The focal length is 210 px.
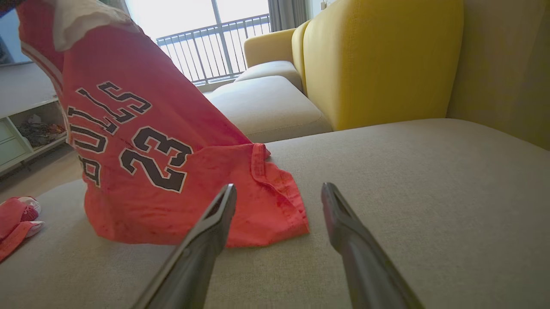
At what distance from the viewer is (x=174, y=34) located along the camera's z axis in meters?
3.12

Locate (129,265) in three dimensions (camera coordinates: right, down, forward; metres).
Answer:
(-0.165, 0.127, 0.236)

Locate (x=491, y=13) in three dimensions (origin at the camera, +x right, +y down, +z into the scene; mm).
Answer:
(426, -276, 390)

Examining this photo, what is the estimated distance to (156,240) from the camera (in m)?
0.22

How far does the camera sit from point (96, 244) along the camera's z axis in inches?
10.71

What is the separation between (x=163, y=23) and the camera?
3.06 meters

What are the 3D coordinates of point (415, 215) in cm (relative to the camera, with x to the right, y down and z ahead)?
(15.5, 6.8, 23.2)

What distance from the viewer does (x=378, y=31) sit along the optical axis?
1.590 ft

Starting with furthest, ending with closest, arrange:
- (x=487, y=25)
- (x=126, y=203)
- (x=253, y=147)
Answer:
(x=487, y=25) → (x=253, y=147) → (x=126, y=203)

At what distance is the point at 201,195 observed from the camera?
265mm

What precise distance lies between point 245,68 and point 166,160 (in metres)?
3.32

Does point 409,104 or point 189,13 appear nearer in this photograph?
point 409,104

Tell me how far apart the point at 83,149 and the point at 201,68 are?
137.69 inches

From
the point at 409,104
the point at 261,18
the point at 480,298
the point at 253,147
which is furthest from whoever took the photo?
the point at 261,18

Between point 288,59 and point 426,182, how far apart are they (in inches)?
90.82

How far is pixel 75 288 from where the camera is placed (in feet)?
0.73

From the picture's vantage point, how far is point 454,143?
0.35 metres

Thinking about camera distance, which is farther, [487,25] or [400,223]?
[487,25]

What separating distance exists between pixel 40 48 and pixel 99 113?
0.299 feet

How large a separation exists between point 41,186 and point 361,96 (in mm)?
2072

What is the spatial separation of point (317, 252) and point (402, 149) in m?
0.25

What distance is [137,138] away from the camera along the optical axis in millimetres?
262
